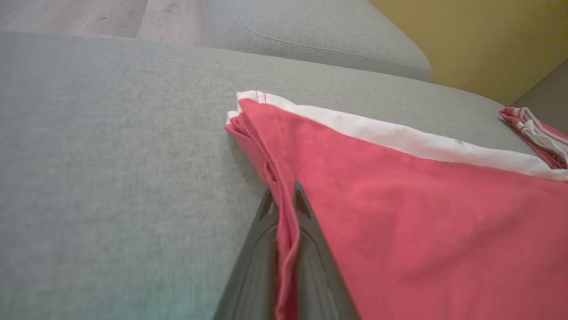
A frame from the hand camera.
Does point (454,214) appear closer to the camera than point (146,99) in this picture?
yep

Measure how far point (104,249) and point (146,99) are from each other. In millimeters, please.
106

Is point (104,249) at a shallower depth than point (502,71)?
yep

